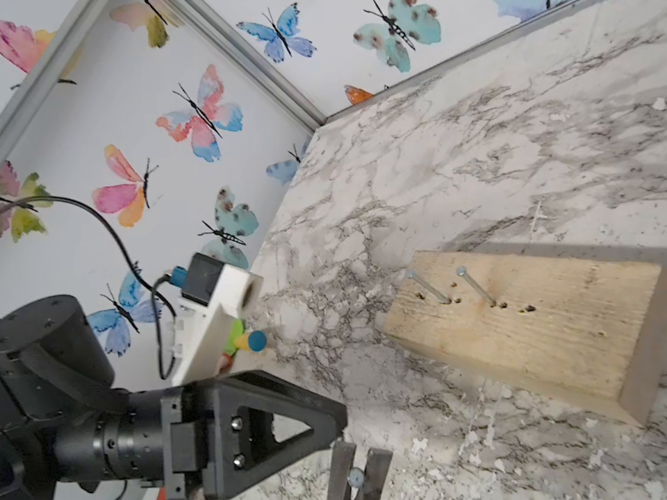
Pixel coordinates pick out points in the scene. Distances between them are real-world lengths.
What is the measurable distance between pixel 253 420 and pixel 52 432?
0.431 ft

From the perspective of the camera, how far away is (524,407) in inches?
12.63

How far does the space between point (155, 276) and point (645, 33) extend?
703mm

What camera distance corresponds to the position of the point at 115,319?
73.9 cm

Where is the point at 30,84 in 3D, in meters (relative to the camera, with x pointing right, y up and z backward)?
(-0.415, 0.210, -0.651)

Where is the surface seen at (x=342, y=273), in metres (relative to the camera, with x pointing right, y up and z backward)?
(0.012, -0.029, -0.575)

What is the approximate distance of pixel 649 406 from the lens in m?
0.263

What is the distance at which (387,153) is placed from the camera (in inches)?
25.22

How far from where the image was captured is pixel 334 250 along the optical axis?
24.42 inches

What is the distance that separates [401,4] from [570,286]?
1.569ft

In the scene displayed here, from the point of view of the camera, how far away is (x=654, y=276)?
26.2 centimetres

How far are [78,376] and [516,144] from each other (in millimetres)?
411

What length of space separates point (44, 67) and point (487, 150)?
60.4cm

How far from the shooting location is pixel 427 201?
52.0 centimetres

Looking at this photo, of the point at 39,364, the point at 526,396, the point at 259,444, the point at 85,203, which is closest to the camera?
the point at 39,364

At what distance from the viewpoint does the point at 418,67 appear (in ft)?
2.351

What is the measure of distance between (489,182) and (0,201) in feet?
2.146

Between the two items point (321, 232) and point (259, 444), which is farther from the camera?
point (321, 232)

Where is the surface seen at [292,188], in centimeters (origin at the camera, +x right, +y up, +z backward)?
(-7.3, 9.9, -83.3)

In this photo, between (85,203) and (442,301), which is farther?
(85,203)

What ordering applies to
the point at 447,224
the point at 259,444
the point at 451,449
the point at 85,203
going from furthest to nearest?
1. the point at 85,203
2. the point at 447,224
3. the point at 451,449
4. the point at 259,444

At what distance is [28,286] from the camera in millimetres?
676

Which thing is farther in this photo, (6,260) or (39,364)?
(6,260)
